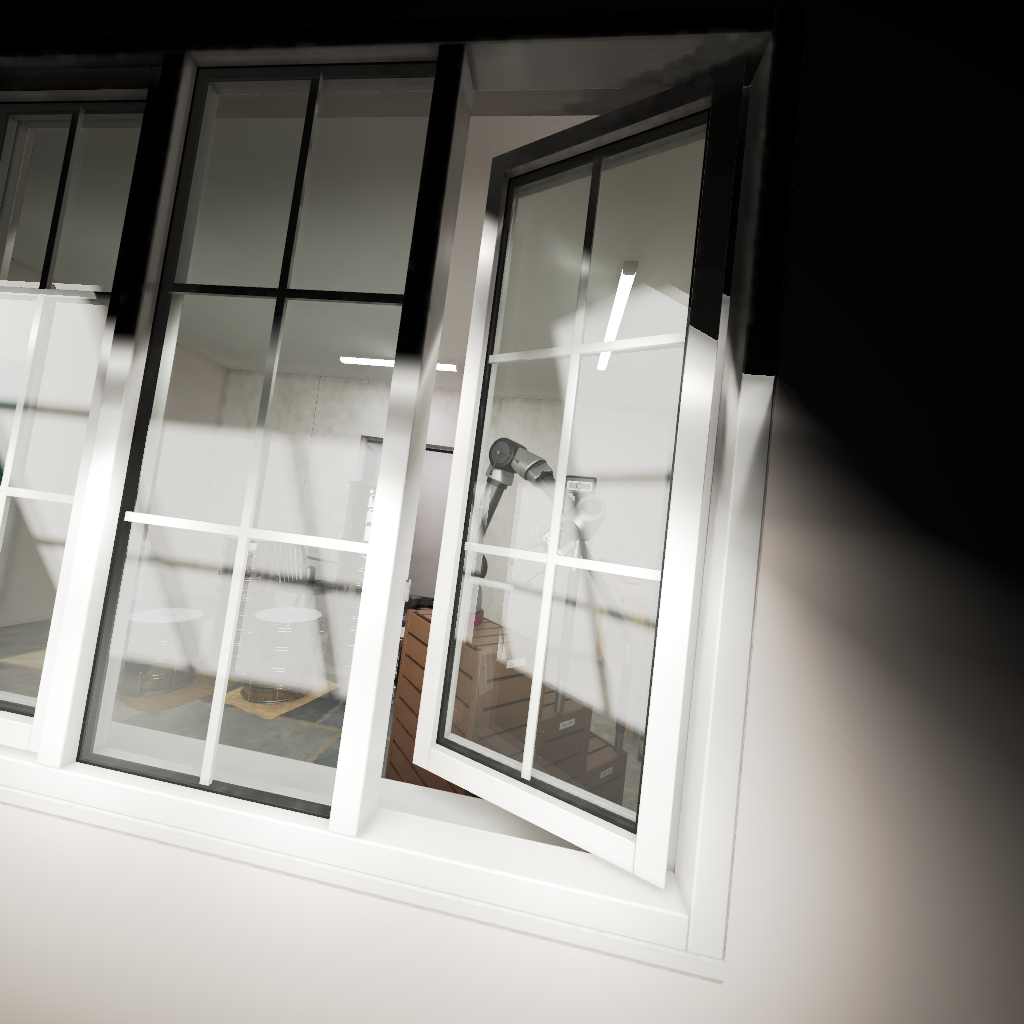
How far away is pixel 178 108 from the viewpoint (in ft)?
2.393

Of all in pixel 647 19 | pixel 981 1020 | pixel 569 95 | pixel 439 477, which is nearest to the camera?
pixel 981 1020

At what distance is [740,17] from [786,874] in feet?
4.346

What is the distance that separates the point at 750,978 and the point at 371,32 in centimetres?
165.4

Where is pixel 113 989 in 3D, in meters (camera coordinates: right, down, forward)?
(-0.668, 0.800, 0.626)

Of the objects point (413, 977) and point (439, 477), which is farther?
point (439, 477)

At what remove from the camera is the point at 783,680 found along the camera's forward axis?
54.3cm

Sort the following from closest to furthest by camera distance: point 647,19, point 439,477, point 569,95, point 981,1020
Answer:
point 981,1020, point 647,19, point 569,95, point 439,477

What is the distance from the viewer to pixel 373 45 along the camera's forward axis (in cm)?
68.6

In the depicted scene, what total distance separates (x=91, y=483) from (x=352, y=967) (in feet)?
3.075

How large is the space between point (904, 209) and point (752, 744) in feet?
2.732

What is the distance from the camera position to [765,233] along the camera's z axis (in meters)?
0.586

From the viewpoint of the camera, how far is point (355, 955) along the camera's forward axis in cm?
58.5

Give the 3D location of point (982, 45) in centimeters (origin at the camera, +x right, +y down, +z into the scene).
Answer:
(71.5, -70.9, 56.8)

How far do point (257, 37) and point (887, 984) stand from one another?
185.0 centimetres

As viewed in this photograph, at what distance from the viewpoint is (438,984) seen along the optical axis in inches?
22.41

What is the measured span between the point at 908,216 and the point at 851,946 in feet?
3.453

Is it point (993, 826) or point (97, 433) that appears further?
point (97, 433)

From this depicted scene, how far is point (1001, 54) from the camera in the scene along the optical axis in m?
0.564

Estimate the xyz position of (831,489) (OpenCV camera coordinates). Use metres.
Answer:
(0.472, -0.033, 0.552)

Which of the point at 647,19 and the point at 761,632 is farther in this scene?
the point at 647,19

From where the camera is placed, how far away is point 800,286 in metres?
0.575

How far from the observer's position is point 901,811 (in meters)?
0.516
